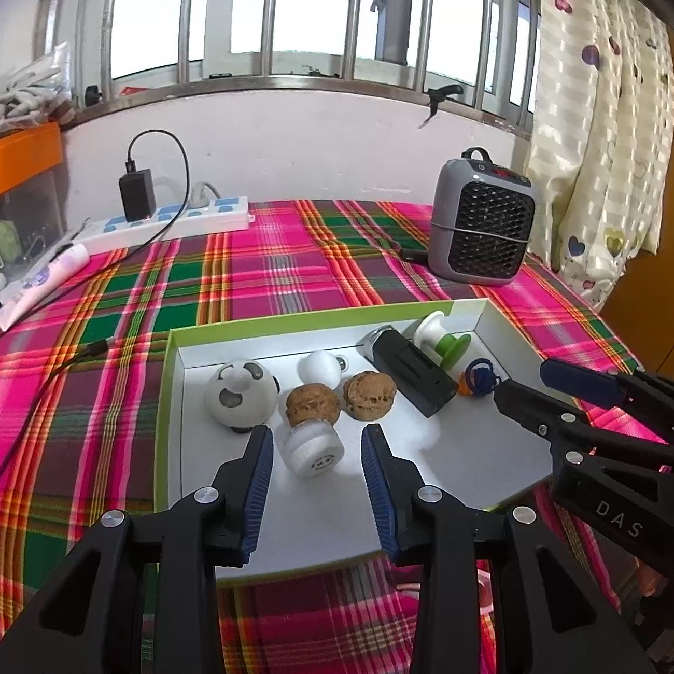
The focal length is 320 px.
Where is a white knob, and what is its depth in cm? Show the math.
Position in the image: (320, 364)
Opposite edges: (297, 363), (342, 372)
Apparent size = √((342 − 297)² + (372 − 363)²) = 46 px
Actual size ≈ 2.9 cm
Distance = focal length × actual size / apparent size = 320 × 2.9 / 46 = 20.2 cm
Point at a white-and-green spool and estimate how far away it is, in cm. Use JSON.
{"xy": [440, 336], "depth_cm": 20.9}
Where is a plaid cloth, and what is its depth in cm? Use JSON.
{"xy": [264, 258], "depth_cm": 32.4}
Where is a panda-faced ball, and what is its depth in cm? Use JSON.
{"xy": [242, 394], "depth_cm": 17.3}
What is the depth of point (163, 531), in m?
0.066
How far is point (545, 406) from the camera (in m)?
0.117
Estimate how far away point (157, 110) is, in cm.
36.2
